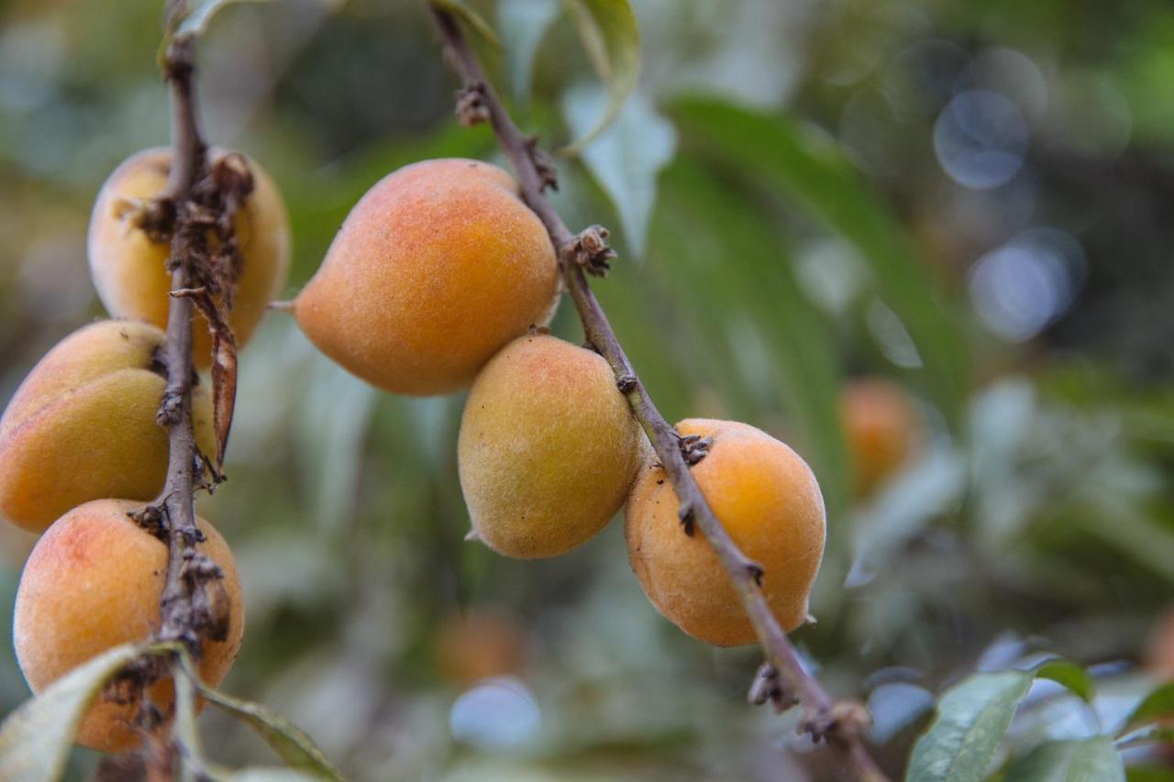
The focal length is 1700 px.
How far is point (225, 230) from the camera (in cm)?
32.0
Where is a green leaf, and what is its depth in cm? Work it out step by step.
Position in the image: (762, 302)
Edges: (674, 161), (843, 527)
Size in pixels = √((843 - 674)² + (527 - 161)²) = 403 px
True size ≈ 10.0 cm
Depth = focal length · true size / size in pixels = 1700 · 10.0 / 403 = 42.2 cm
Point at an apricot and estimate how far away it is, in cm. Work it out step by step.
Position in the image: (430, 277)
Edges: (324, 352), (528, 209)
Size in pixels = √((528 - 324)² + (352 - 209)²) = 249 px
True size ≈ 4.4 cm
Depth = focal length · true size / size in pixels = 1700 · 4.4 / 249 = 30.0 cm
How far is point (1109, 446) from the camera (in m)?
0.501
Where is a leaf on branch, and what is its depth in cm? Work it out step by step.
Position in the image: (846, 216)
Edges: (714, 99), (968, 385)
Size in pixels = √((968 - 714)² + (385 - 99)²) = 383 px
True size ≈ 9.3 cm
Depth = focal length · true size / size in pixels = 1700 · 9.3 / 383 = 41.3 cm
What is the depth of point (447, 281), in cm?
29.9
